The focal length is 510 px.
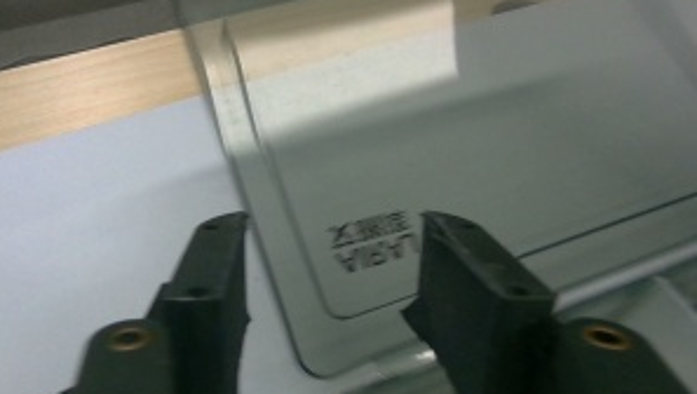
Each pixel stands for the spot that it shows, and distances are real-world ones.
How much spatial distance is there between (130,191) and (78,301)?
0.053m

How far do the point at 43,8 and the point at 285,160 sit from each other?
1.662 meters

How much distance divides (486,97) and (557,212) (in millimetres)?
77

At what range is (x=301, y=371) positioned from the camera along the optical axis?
165 mm

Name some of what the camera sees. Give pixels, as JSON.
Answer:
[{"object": "clear lid", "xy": [501, 113]}]

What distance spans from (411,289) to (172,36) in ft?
0.770

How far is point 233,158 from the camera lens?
0.734 feet

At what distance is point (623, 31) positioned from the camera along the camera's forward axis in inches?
13.08

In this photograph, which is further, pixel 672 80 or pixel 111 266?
pixel 672 80

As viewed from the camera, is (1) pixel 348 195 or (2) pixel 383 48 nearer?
(1) pixel 348 195

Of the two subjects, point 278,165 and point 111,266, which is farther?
point 278,165

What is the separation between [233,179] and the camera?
0.710ft

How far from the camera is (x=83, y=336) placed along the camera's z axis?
162 mm

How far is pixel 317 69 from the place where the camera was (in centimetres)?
27.5

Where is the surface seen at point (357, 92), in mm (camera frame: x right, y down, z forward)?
(4, -53, 264)

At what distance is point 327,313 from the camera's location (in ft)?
0.586

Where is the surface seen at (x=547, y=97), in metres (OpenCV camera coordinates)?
(0.102, -0.051, 0.278)

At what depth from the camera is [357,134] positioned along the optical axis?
243mm
